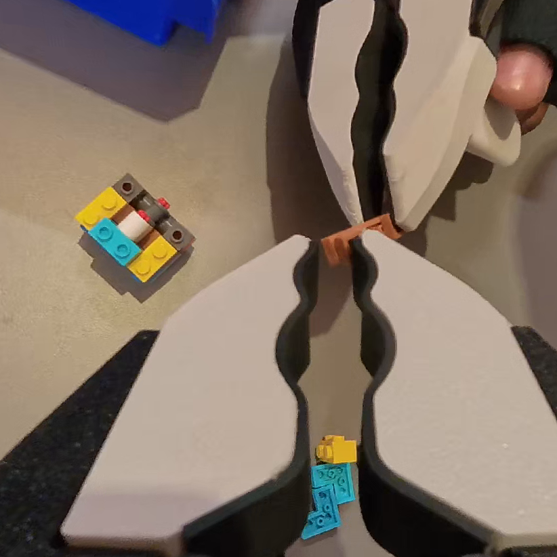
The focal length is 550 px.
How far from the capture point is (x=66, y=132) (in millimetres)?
222

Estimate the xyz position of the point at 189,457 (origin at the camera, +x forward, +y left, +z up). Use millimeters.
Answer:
(74, 11, -23)

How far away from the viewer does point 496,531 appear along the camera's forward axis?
0.06 meters

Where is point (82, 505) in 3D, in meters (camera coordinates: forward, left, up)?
(0.070, 0.023, -0.027)

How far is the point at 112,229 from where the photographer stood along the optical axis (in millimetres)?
192

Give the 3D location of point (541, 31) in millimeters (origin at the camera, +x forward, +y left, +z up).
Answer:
(159, -81, 76)

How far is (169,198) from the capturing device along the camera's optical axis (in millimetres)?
228

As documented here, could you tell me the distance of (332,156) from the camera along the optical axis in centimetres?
17.2

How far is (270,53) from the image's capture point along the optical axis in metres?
0.26

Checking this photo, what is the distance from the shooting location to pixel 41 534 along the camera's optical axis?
67 mm

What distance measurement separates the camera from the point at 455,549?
0.07 m

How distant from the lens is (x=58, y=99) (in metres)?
0.22
